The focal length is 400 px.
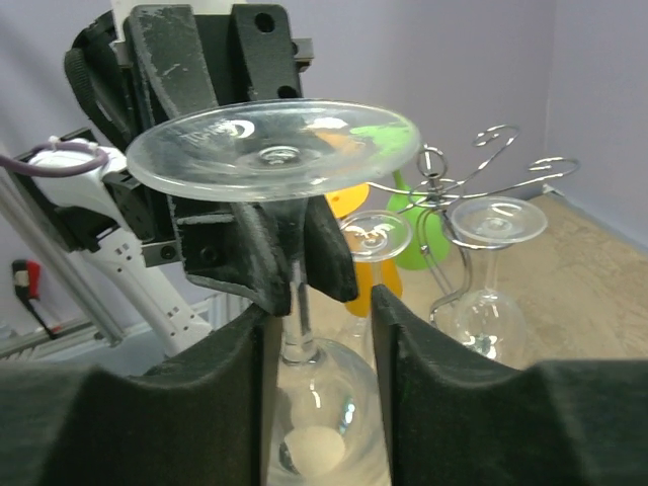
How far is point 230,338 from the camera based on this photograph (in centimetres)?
9.1

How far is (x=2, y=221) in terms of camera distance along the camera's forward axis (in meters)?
0.79

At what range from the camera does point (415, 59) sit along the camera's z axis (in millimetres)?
728

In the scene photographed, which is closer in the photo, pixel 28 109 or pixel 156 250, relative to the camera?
pixel 156 250

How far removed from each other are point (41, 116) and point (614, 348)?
98.2 centimetres

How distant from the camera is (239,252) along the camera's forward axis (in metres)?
0.13

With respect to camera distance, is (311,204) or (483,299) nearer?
(311,204)

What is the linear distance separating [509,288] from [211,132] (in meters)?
0.69

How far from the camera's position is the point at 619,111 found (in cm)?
68.2

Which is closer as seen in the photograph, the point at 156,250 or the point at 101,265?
the point at 156,250

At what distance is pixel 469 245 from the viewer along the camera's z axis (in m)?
0.30

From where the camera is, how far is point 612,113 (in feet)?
2.29

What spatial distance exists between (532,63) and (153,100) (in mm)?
851

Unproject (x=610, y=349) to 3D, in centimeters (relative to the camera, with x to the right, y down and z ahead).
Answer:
(39.9, 14.5, 56.1)

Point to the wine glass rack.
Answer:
(435, 182)

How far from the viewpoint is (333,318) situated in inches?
29.76

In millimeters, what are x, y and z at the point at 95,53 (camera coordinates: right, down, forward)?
(-118, -98, 198)

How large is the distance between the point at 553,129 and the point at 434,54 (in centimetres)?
32.8
